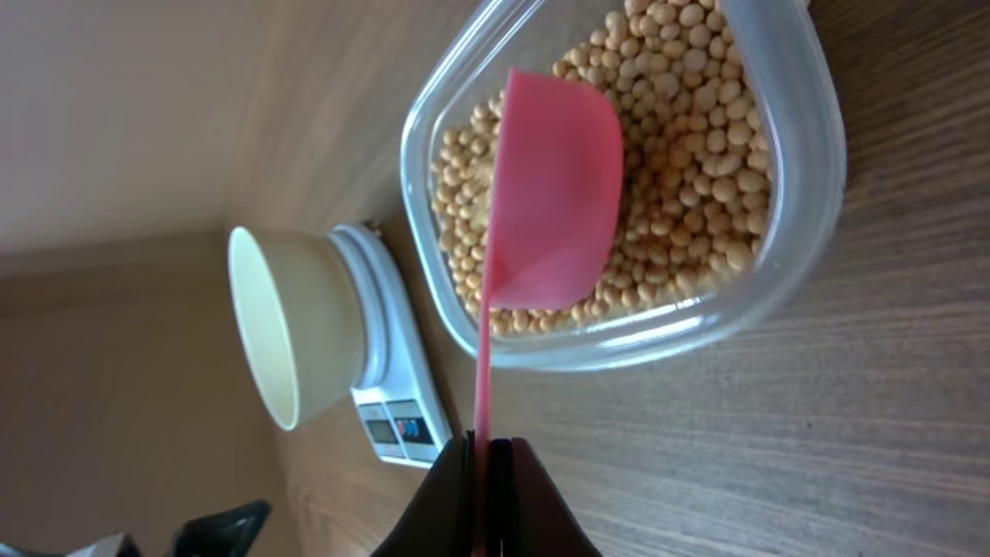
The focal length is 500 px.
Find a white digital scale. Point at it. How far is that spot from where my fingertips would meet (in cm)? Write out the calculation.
Where the fingertips would meet: at (488, 462), depth ≈ 9.5 cm
White digital scale: at (396, 401), depth ≈ 41.5 cm
Ahead = object depth - fingertip depth = 41.5 - 9.5 = 32.0 cm
Right of the fingertips ≈ -7.7 cm
Down from the fingertips ≈ 6.7 cm
Straight-line distance = sqrt(ahead^2 + right^2 + down^2) = sqrt(32.0^2 + (-7.7)^2 + 6.7^2) = 33.6 cm
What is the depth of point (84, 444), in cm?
93.1
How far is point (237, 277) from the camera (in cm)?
45.1
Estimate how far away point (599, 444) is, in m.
0.263
